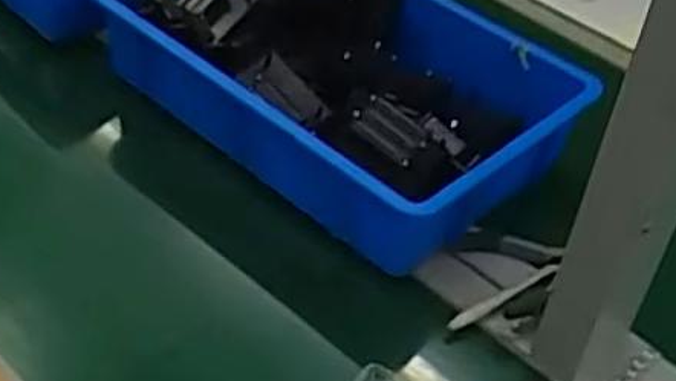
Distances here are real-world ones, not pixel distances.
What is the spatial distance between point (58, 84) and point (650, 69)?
26.55 inches

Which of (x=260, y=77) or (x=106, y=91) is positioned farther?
(x=106, y=91)

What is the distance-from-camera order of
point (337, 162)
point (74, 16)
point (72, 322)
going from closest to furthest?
point (337, 162) < point (72, 322) < point (74, 16)

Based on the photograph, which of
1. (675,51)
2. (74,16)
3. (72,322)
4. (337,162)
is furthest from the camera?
(74,16)

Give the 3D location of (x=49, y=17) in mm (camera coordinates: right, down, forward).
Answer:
(-298, -179, 1024)

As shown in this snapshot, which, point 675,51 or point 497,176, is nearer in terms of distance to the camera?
point 675,51

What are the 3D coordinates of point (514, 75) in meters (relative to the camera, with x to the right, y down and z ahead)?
(0.168, -0.109, 0.964)

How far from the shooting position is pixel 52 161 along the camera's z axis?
37.36 inches

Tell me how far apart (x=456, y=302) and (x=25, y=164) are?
445 mm

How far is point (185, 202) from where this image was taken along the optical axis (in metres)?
0.976

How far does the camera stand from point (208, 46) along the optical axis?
0.896 meters

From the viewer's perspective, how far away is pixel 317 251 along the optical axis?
33.64 inches

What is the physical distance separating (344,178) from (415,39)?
10.48 inches

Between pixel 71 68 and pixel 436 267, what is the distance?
18.07 inches

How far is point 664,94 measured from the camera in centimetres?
61.7

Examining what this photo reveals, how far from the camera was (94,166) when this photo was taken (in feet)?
3.024

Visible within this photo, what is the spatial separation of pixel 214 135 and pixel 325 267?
16.9 cm

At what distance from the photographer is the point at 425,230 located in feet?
2.592

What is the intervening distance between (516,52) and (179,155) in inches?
13.23

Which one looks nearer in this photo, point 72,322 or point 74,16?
point 72,322

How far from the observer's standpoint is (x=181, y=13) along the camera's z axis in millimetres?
930

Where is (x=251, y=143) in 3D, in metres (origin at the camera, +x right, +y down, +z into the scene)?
(-0.076, -0.041, 0.871)

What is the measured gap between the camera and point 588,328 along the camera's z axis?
0.738 meters
